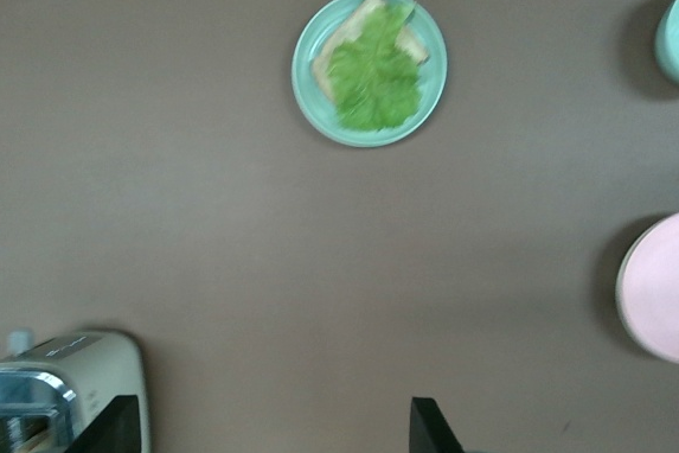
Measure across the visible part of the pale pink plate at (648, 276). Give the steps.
Physical span ≈ 15.2 cm
Edge pixels: (647, 230), (647, 349)
Span in the image = 349 - 230 = 119 px
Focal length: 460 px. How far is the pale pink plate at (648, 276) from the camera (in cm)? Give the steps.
Depth = focal length * physical span / span in the image = 460 * 15.2 / 119 = 58.8 cm
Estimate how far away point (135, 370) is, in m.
0.656
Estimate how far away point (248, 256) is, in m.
0.658
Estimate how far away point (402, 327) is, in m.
0.647
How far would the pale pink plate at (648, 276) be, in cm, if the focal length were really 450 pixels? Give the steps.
Depth = focal length * physical span / span in the image = 450 * 15.2 / 119 = 57.5 cm
